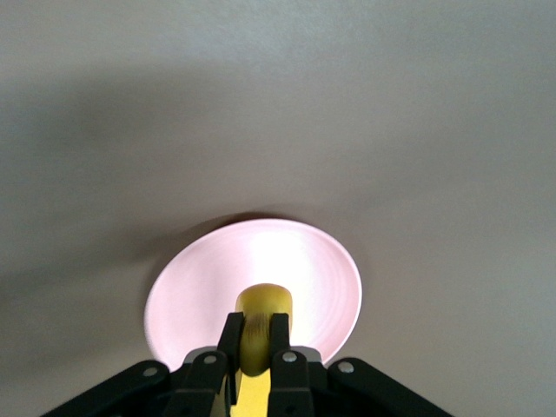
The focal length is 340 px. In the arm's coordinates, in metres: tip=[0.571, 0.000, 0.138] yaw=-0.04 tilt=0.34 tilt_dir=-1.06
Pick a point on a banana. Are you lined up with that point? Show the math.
Banana: pixel (263, 300)
Going straight down, the gripper lands at: (257, 332)
Offset right in the picture ≈ 0.005 m
Offset up in the picture ≈ 0.010 m
Picture right, in the arm's axes = (cos(yaw), sin(yaw)) = (cos(-0.04), sin(-0.04)) = (0.999, -0.040)
Picture up, in the arm's axes = (-sin(yaw), cos(yaw)) = (0.040, 0.999)
Move = offset right * picture right + offset up * picture up = 0.005 * (0.999, -0.040) + 0.010 * (0.040, 0.999) = (0.005, 0.010) m
New position = tip + move = (0.571, 0.000) + (0.005, 0.010) = (0.576, 0.010) m
Length of the move = sqrt(0.005^2 + 0.010^2) = 0.011 m
Lined up (within 0.02 m)? 0.011 < 0.02, so yes
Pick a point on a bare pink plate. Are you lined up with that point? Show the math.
Bare pink plate: pixel (288, 254)
Going straight down, the gripper lands at: (257, 332)
Offset right in the picture ≈ 0.046 m
Offset up in the picture ≈ -0.039 m, after correcting for the viewing angle (in raw pixels, the point is above the landing spot)
Picture right, in the arm's axes = (cos(yaw), sin(yaw)) = (cos(-0.04), sin(-0.04)) = (0.999, -0.040)
Picture up, in the arm's axes = (-sin(yaw), cos(yaw)) = (0.040, 0.999)
Move = offset right * picture right + offset up * picture up = 0.046 * (0.999, -0.040) + (-0.039) * (0.040, 0.999) = (0.044, -0.041) m
New position = tip + move = (0.571, 0.000) + (0.044, -0.041) = (0.615, -0.041) m
Length of the move = sqrt(0.044^2 + (-0.041)^2) = 0.060 m
Lined up (within 0.02 m)? 0.060 >= 0.02, so no
